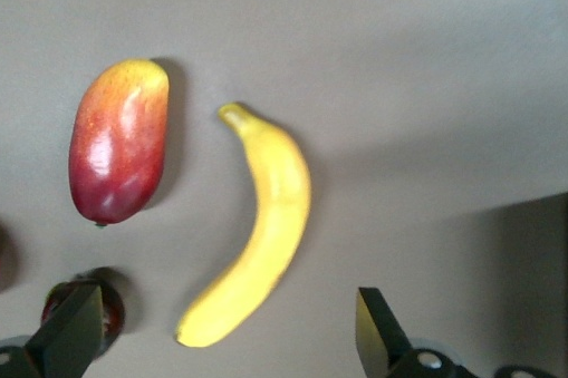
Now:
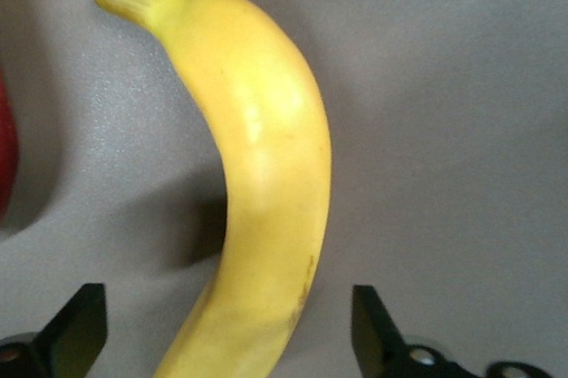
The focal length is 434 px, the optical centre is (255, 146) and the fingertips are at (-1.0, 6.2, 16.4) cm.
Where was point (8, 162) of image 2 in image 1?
[157, 181]
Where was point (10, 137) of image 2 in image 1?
[161, 168]
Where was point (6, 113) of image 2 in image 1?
[163, 157]
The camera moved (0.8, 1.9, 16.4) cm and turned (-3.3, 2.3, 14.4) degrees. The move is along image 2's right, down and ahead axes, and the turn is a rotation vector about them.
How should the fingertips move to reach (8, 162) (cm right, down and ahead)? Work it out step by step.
Match in image 1: (157, 181)
Lens distortion: small
Corrected for the turn = (157, 181) rotated by (3.3, -2.3, -14.4) degrees = (148, 182)
Shift in x = 148 - 8 = 140 px
Pixels from centre = 148 - 255 = -107 px
Depth = (focal length * move right - pixels from centre * move ahead) / shift = (434 * 0.8 - (-107) * 16.4) / 140 = (347.2 - (-1754.8)) / 140 = 2102 / 140 = 15.0 cm
Right of the camera = (x - centre x) * depth / focal length = (8 - 255) * 15.0 / 434 = -8.5 cm
Down from the camera = (y - centre y) * depth / focal length = (162 - 146) * 15.0 / 434 = 0.6 cm
Offset = (right, down, depth) - fingertips = (-8.5, 0.6, 15.0) - (-1.0, 6.2, 16.4) = (-7.5, -5.6, -1.4) cm
Between the fingers? no
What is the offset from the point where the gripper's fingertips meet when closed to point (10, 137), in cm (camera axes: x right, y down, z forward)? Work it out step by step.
Match in image 1: (161, 168)
Lens distortion: small
Corrected for the turn = (161, 168) rotated by (3.3, -2.3, -14.4) degrees = (148, 168)
Shift in x = 148 - 10 = 138 px
Pixels from centre = 148 - 255 = -107 px
Depth = (focal length * move right - pixels from centre * move ahead) / shift = (434 * 0.8 - (-107) * 16.4) / 138 = (347.2 - (-1754.8)) / 138 = 2102 / 138 = 15.2 cm
Right of the camera = (x - centre x) * depth / focal length = (10 - 255) * 15.2 / 434 = -8.6 cm
Down from the camera = (y - centre y) * depth / focal length = (137 - 146) * 15.2 / 434 = -0.3 cm
Offset = (right, down, depth) - fingertips = (-8.6, -0.3, 15.2) - (-1.0, 6.2, 16.4) = (-7.6, -6.5, -1.2) cm
Between the fingers? no
